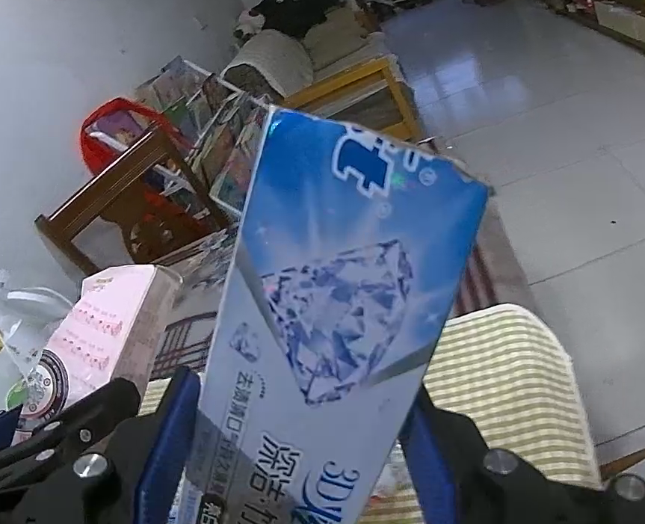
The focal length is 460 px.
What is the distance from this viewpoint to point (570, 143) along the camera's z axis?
5.817 feet

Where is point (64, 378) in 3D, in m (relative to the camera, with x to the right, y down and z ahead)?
(-0.119, 0.054, 0.184)

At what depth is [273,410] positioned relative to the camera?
10.0 cm

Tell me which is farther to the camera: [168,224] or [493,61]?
[493,61]

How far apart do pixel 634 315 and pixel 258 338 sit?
1.321m

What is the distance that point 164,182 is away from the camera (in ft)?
4.146

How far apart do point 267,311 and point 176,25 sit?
2.430m

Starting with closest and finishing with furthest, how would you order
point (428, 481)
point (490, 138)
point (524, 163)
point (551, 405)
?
point (428, 481), point (551, 405), point (524, 163), point (490, 138)

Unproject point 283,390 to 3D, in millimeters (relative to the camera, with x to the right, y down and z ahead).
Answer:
(-8, 28, 99)

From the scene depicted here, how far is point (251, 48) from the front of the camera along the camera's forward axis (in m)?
2.468

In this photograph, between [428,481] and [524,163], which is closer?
[428,481]

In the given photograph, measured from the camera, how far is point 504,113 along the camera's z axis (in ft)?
7.343

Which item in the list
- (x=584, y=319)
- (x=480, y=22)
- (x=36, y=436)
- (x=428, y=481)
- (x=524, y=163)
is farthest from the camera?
(x=480, y=22)

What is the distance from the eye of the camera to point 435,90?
9.386ft

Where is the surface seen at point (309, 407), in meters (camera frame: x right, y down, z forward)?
(-0.003, 0.032, 0.099)

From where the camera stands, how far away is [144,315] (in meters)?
0.194

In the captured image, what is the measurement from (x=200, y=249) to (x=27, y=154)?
0.597 m

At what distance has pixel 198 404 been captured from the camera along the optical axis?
10.5 centimetres

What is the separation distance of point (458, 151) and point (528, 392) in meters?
2.001

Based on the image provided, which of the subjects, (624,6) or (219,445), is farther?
(624,6)

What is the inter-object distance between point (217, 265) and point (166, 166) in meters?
0.587

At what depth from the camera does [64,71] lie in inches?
47.05

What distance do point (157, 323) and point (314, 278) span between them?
13.1 centimetres
